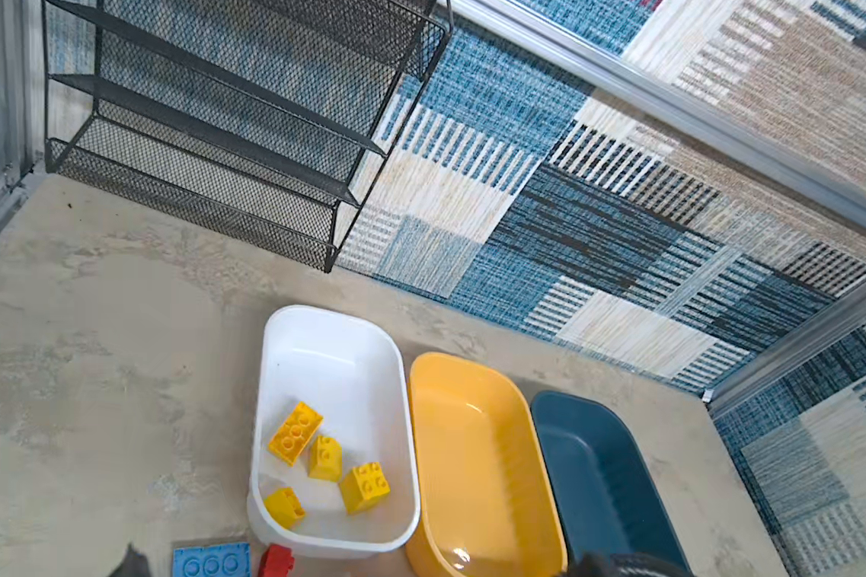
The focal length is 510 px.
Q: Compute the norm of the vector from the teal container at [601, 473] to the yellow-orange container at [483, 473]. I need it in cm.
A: approximately 19.6 cm
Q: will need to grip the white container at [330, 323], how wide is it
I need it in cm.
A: approximately 16.6 cm
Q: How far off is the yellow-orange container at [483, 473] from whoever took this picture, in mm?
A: approximately 602 mm
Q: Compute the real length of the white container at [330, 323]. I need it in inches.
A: approximately 10.0 in
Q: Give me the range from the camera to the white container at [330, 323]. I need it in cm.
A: approximately 60.8 cm
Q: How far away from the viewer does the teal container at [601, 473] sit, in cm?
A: approximately 68.3 cm
